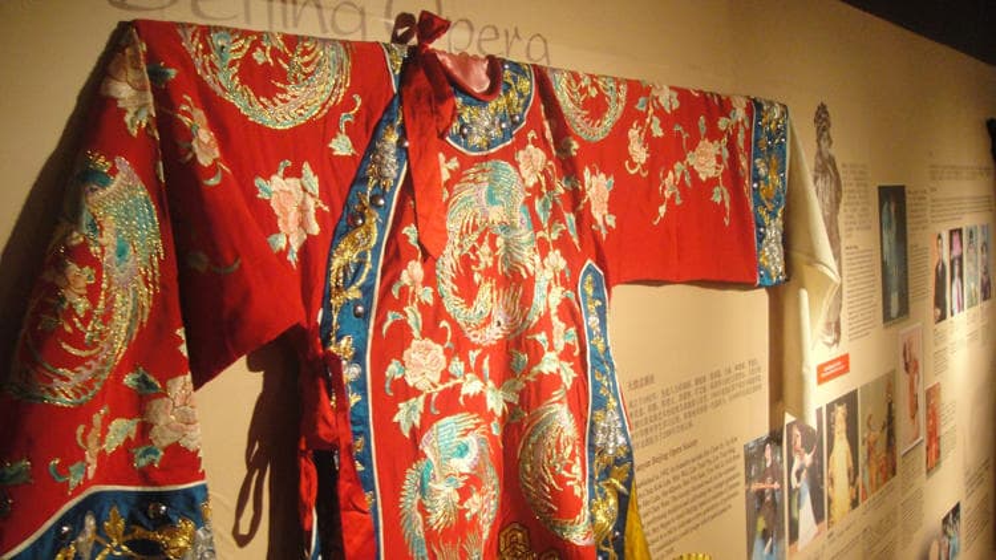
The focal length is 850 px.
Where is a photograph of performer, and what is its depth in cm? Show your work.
Location: (805, 483)
Edge pixels: (802, 548), (817, 410)
Size in pixels = √((817 - 802)² + (548 - 410)²) = 139 px
Actual size ≈ 34.7 cm
Depth = focal length × actual size / size in pixels = 850 × 34.7 / 139 = 212.2 cm
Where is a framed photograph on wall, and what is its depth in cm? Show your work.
Location: (893, 252)
Edge pixels: (891, 186), (895, 320)
Size in pixels = √((895 - 891)² + (320 - 186)²) = 134 px
Actual size ≈ 39.3 cm
Depth = focal length × actual size / size in pixels = 850 × 39.3 / 134 = 249.3 cm
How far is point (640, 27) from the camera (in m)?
1.638
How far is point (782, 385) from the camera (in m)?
1.974
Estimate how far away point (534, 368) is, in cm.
130.4
